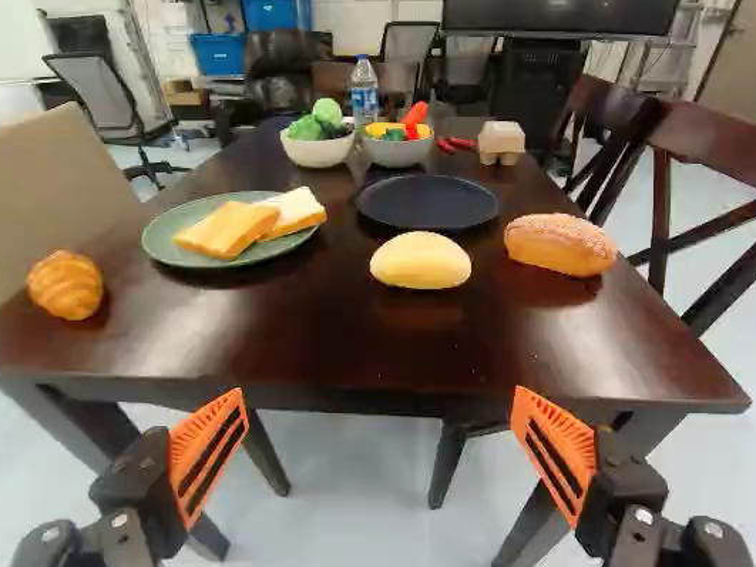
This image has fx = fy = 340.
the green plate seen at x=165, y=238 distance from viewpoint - 0.50 meters.
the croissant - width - 0.09 meters.
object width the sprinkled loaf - 0.07 meters.
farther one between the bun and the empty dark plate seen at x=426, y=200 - The empty dark plate.
